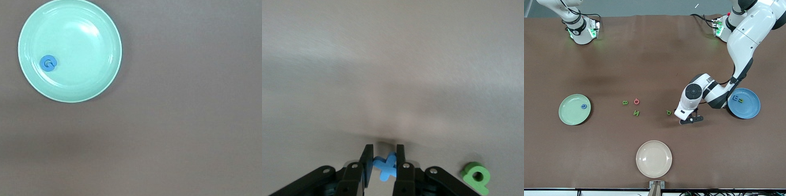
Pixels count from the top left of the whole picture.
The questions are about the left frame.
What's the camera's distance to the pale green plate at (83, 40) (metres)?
about 0.599 metres
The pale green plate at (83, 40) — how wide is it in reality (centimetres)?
about 19.8 centimetres
